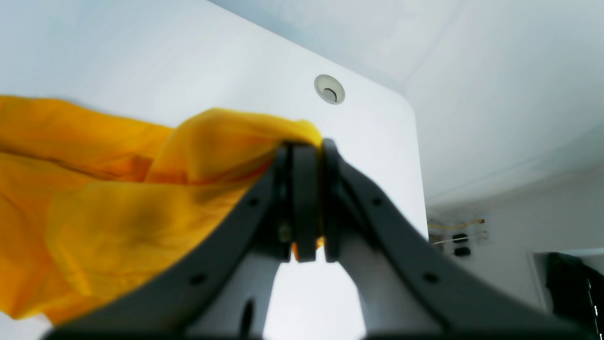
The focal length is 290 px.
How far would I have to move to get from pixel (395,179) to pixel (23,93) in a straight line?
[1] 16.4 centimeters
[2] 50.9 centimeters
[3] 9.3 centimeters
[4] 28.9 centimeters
2
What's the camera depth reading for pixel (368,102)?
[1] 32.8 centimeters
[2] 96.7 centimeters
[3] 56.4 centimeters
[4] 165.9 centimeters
3
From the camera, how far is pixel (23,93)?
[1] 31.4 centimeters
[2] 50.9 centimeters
1
